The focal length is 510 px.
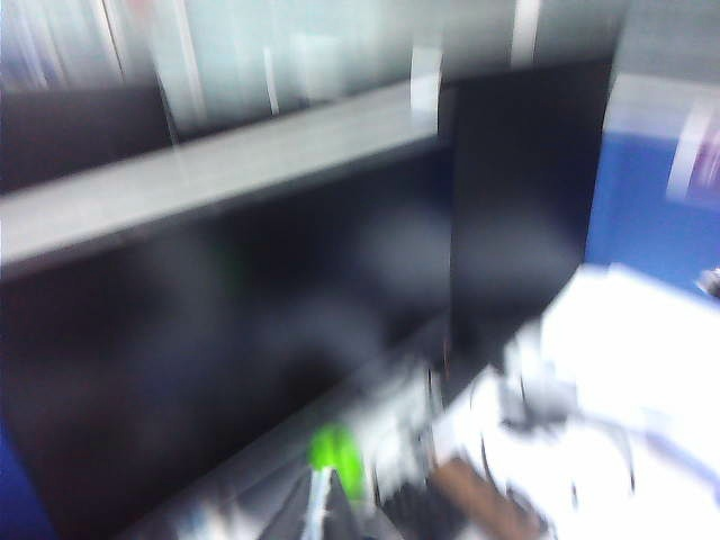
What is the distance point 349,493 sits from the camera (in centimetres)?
73.6

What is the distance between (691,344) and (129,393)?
89.8 centimetres

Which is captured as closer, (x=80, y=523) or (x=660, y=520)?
(x=80, y=523)

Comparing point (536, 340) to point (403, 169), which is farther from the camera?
point (536, 340)

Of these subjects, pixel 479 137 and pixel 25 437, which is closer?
pixel 25 437

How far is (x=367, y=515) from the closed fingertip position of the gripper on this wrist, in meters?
0.706

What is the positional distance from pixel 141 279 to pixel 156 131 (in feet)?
1.157

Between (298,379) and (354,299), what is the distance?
5.12 inches

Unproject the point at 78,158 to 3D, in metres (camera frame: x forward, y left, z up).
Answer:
(0.721, 0.409, 0.159)

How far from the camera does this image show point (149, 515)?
0.577 metres

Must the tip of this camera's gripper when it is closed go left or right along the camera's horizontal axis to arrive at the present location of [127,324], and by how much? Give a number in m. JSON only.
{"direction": "left", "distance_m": 0.222}

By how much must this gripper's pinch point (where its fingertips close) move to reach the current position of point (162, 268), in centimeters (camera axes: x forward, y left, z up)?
(40.1, 19.1, 4.1)

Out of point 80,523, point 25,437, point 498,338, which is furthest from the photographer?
point 498,338

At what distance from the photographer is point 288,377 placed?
660 mm

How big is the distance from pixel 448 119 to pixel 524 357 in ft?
1.801

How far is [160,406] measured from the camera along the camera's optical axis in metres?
0.543

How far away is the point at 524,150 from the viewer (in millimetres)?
815

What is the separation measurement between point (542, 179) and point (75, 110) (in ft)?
2.345

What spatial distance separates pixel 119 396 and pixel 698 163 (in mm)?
896

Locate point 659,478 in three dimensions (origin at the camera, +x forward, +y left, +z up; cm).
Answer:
(78.8, -44.6, -31.9)

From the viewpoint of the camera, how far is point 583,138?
870 millimetres

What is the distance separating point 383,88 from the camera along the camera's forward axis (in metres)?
1.016

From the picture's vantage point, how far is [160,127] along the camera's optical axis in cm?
74.9

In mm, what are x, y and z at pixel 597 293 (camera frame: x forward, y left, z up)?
(1037, -462, -44)

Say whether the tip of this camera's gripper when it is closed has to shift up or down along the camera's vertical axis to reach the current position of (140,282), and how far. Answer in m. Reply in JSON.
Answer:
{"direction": "up", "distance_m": 0.027}

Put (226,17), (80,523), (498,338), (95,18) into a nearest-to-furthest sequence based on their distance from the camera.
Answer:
(80,523) → (498,338) → (226,17) → (95,18)

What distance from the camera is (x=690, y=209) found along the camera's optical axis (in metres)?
0.863
